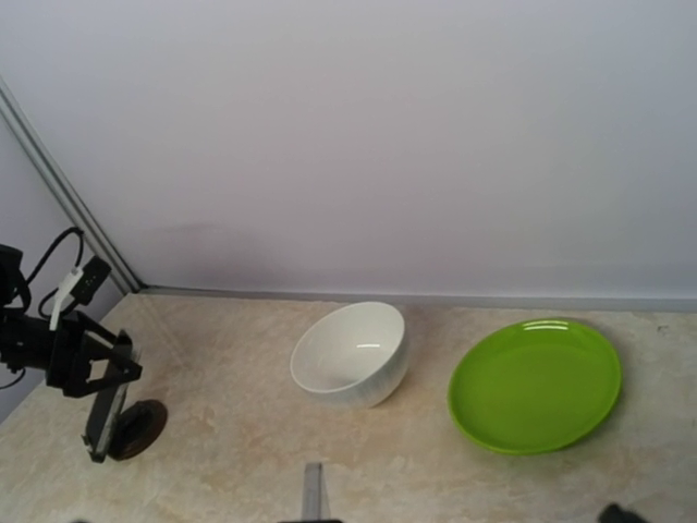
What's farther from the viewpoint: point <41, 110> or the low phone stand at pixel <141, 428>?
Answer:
Point <41, 110> sits farther back.
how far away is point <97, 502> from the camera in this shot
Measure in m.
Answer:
About 0.575 m from the camera.
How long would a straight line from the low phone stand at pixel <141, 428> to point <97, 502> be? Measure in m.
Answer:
Close to 0.103 m.
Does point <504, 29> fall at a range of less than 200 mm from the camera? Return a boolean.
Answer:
false
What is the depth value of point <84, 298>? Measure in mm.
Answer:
The camera is 585 mm from point <84, 298>.
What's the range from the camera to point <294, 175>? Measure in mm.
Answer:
Maybe 654 mm.
